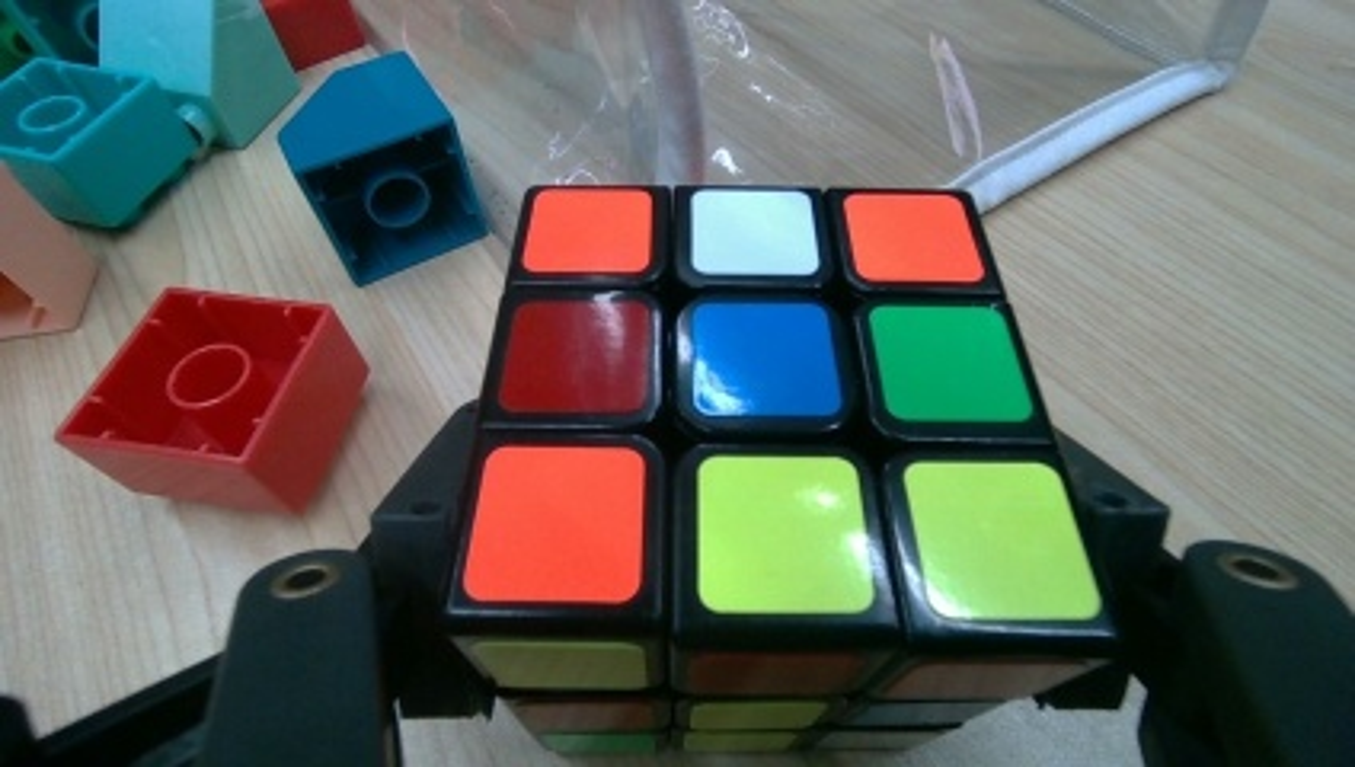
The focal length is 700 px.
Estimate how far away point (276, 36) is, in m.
0.184
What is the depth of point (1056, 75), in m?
0.198
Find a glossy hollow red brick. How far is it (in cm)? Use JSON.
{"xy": [209, 420], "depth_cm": 11.0}
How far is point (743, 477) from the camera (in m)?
0.063
